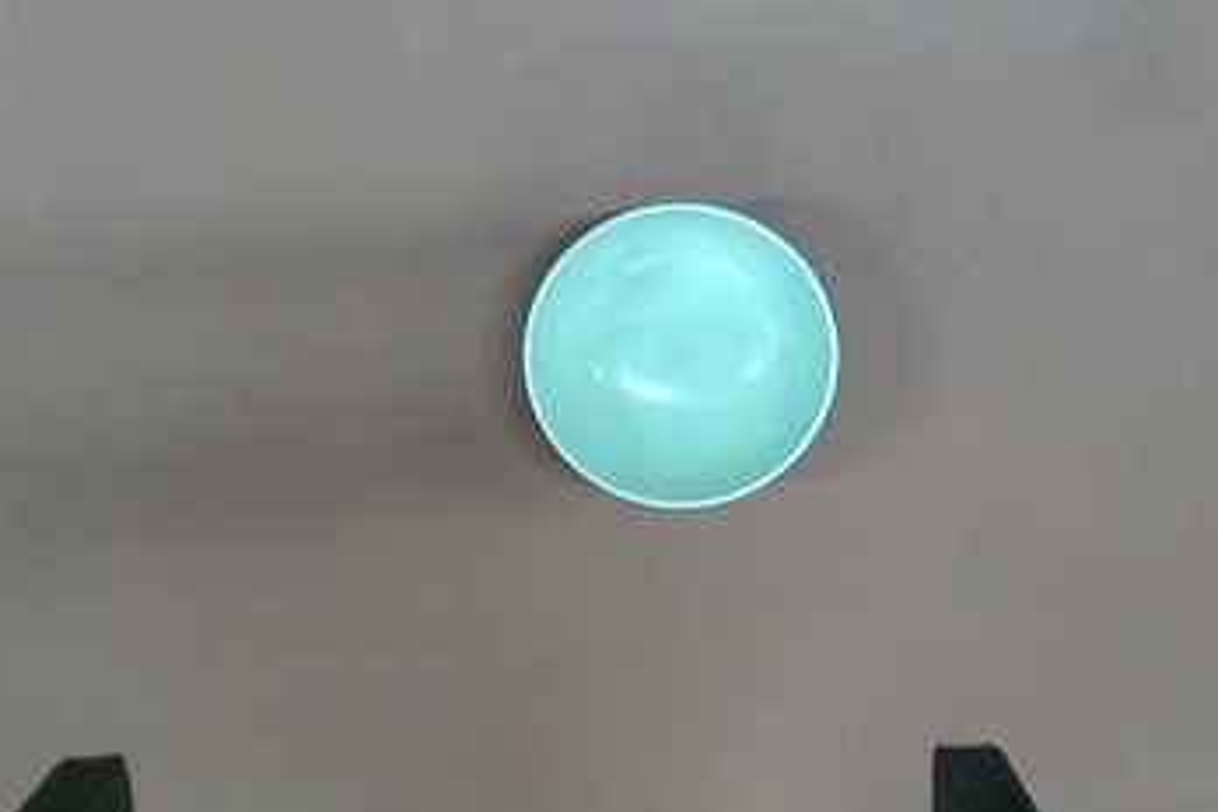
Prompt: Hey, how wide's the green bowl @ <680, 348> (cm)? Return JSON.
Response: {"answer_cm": 13.6}

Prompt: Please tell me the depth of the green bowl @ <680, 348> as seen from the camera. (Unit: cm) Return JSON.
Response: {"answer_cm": 60.8}

